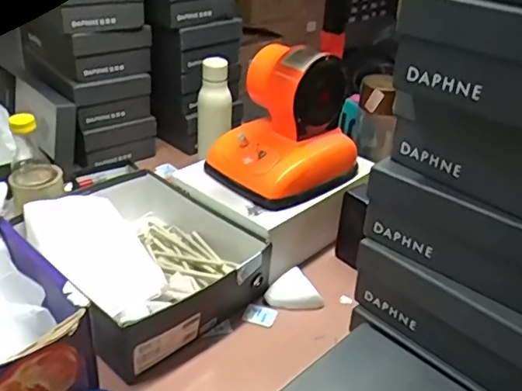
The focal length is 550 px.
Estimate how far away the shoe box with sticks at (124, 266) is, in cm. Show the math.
Edges: (27, 204), (143, 373)
Physical span ≈ 31.3 cm
Apparent span = sqrt((143 - 27)^2 + (373 - 204)^2) = 205 px
Distance = focal length * physical span / apparent span = 550 * 31.3 / 205 = 84.0 cm
